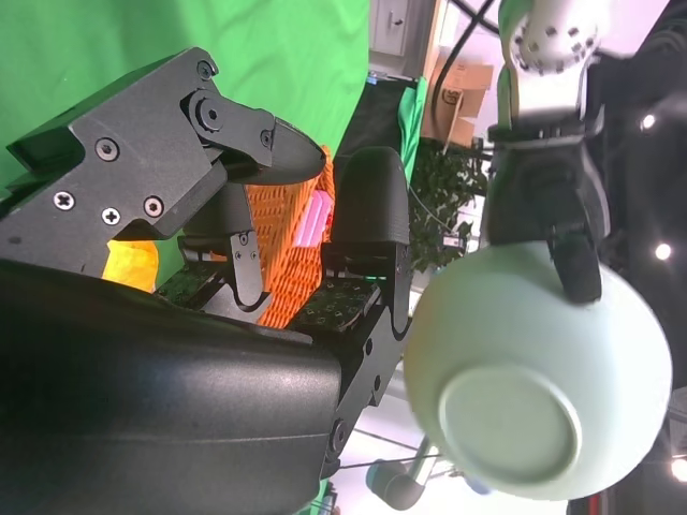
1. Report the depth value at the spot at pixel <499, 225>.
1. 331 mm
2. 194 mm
1
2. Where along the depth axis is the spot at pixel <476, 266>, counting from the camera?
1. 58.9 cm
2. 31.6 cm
2
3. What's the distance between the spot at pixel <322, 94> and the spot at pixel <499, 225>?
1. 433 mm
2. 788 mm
1
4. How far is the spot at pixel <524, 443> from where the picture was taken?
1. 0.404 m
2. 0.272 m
2
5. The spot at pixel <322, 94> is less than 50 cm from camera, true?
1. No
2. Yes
1
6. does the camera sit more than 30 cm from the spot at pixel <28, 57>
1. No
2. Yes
1
